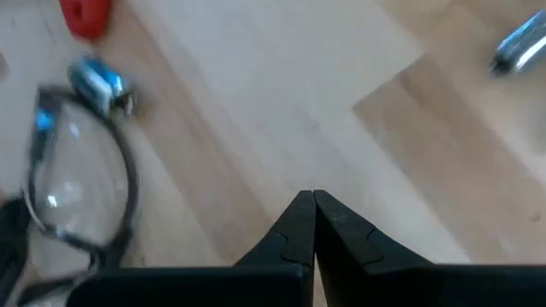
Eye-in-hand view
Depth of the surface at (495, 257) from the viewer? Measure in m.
0.120 metres
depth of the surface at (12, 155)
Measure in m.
0.161 metres
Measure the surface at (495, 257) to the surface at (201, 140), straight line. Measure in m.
0.137 metres
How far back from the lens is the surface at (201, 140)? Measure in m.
0.147 metres
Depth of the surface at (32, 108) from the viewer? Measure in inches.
6.4 inches
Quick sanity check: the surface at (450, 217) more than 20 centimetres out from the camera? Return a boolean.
false
